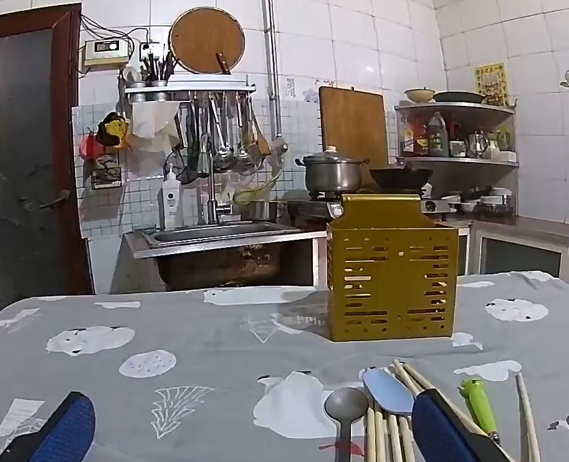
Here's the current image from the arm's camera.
Between the spot at [406, 136] and the spot at [252, 17], what's the distance? Use meters.
Answer: 1.11
Between the spot at [123, 327] and the spot at [341, 320], what's the distance? Use meters.
Answer: 0.29
Between the spot at [548, 93] and the spot at [160, 86], what's the distance? Use meters.
Answer: 2.05
Which one is closer up, the spot at [341, 320] or the spot at [548, 93]?
Answer: spot at [341, 320]
Identify whichever of the spot at [156, 414] and the spot at [160, 86] lies farther from the camera.
Answer: spot at [160, 86]
Does the spot at [252, 17] appear deeper in the image than the spot at [123, 327]? Yes or no?
Answer: yes
